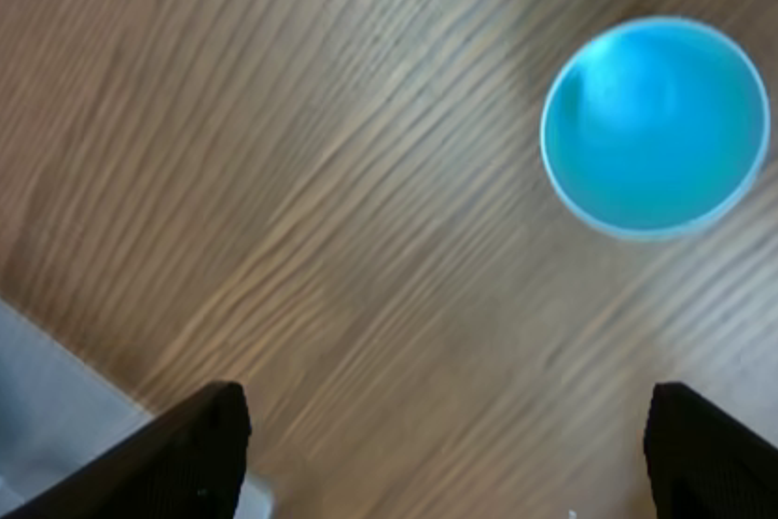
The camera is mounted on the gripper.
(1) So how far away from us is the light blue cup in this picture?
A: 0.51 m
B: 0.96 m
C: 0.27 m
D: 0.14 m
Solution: C
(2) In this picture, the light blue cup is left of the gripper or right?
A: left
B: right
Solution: B
